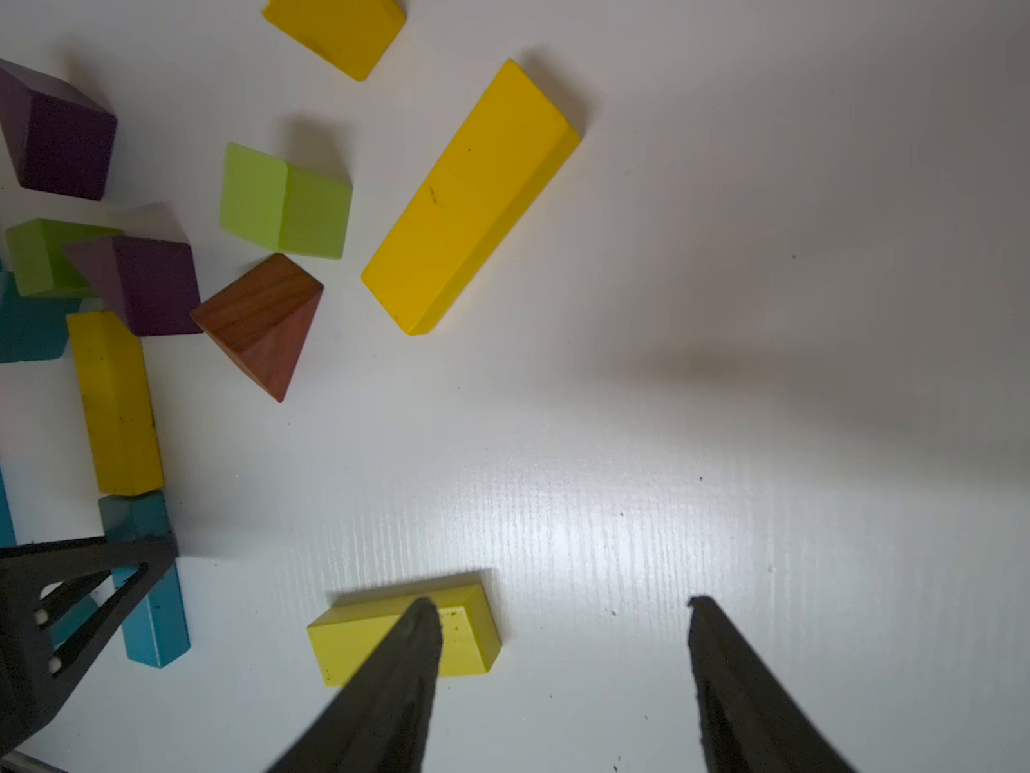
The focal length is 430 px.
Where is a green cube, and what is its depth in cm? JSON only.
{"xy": [288, 200], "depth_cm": 15.5}
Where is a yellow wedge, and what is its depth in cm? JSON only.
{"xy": [337, 34], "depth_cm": 14.9}
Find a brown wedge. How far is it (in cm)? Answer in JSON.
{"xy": [260, 321], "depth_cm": 17.5}
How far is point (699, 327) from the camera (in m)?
0.15
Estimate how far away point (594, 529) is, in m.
0.17
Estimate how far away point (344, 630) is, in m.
0.19
